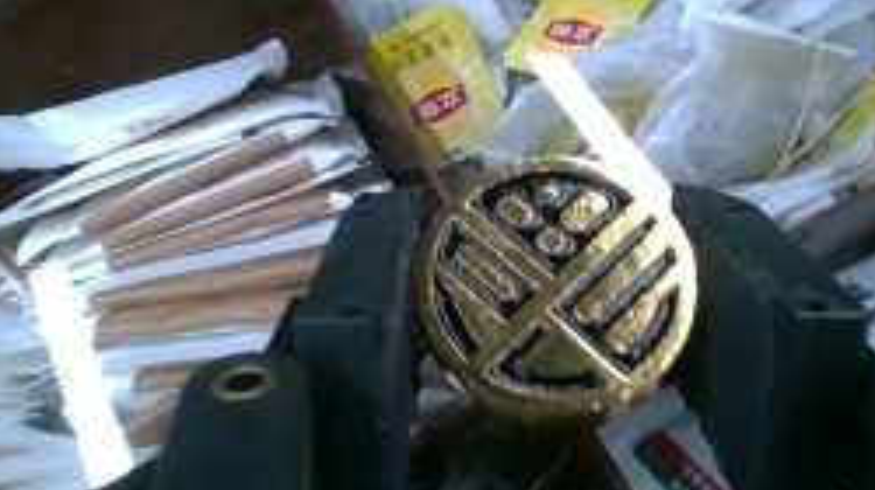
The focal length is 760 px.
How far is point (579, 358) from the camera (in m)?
0.082
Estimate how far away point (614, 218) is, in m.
0.090
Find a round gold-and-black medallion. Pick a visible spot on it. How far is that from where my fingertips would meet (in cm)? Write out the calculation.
Where the fingertips would meet: pixel (538, 236), depth ~ 11.2 cm
Round gold-and-black medallion: pixel (558, 292), depth ~ 8.6 cm
Ahead = object depth - fingertip depth = 8.6 - 11.2 = -2.6 cm
Right of the fingertips ~ 0.0 cm
Down from the fingertips ~ 0.5 cm
Straight-line distance = sqrt(ahead**2 + right**2 + down**2) = sqrt((-2.6)**2 + 0.0**2 + 0.5**2) = 2.6 cm
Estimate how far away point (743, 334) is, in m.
0.076
